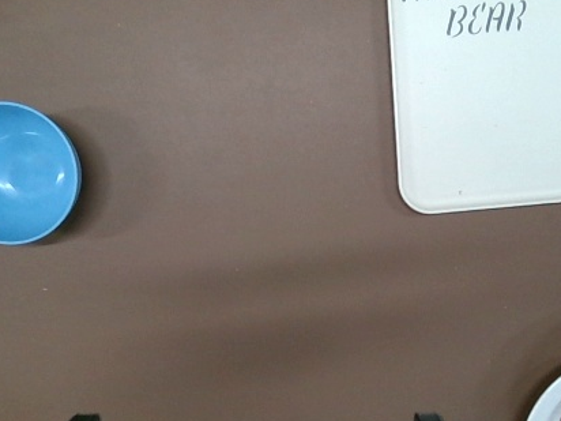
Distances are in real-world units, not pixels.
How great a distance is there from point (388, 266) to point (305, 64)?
0.756 ft

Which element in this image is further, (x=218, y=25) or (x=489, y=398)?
(x=489, y=398)

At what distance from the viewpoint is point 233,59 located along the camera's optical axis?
0.55m

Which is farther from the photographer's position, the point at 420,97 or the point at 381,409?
the point at 381,409

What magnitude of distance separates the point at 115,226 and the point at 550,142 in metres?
0.47

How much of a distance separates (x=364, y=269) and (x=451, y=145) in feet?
0.53

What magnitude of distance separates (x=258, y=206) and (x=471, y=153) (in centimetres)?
23.3

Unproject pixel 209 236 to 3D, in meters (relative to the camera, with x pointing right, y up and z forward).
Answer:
(-0.076, -0.028, 0.565)

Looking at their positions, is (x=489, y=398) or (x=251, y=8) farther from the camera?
(x=489, y=398)

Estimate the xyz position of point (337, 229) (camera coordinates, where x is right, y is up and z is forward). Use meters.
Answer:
(0.061, -0.021, 0.564)

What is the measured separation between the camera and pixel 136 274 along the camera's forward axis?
56.9 cm

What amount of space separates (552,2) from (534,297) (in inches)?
12.33

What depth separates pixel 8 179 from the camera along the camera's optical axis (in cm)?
54.5

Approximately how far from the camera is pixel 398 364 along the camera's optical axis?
580 mm

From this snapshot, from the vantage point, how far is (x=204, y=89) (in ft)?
1.80

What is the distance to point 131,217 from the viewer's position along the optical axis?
0.56 metres

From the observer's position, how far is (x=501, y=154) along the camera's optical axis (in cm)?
55.6

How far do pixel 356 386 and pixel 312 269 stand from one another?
5.62 inches

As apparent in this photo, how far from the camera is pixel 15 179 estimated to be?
1.791 feet

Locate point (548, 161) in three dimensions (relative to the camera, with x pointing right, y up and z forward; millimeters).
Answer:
(286, 52, 556)

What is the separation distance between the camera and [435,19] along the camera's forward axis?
0.54 metres
